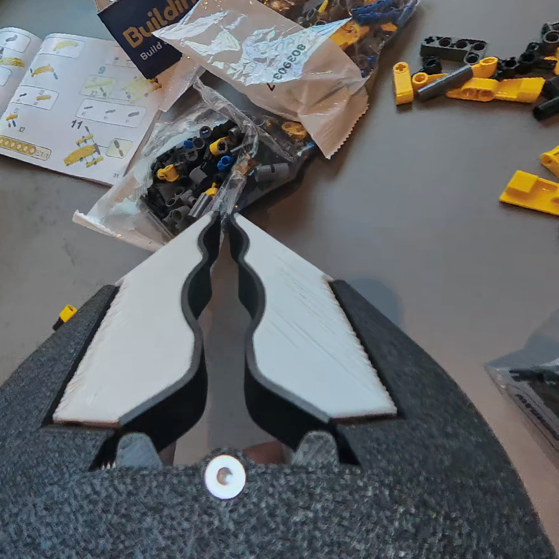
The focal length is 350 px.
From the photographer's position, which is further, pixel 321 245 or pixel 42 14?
pixel 42 14

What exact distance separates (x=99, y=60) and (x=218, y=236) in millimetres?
262

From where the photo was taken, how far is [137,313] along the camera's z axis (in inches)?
3.27

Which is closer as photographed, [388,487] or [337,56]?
[388,487]

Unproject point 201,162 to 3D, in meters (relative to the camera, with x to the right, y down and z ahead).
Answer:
(-0.043, -0.064, 0.182)

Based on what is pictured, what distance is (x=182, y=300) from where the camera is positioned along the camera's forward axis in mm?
88

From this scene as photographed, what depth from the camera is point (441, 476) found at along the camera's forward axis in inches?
2.47

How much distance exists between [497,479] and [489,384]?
10.8 cm

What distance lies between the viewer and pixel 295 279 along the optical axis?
10.0 centimetres

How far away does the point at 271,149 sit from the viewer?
0.575 feet

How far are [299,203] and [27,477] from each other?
0.172m

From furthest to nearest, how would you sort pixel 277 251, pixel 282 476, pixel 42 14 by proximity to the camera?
pixel 42 14 > pixel 277 251 > pixel 282 476

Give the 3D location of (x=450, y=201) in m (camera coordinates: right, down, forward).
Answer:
(0.080, -0.039, 0.180)

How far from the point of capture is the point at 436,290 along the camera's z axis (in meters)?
0.172

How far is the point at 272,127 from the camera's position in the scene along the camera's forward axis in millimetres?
191

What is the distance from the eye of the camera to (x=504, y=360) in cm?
16.0

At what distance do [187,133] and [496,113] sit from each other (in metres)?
0.165

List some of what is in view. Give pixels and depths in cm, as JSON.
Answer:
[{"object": "small plastic bag", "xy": [194, 183], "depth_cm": 17.8}]
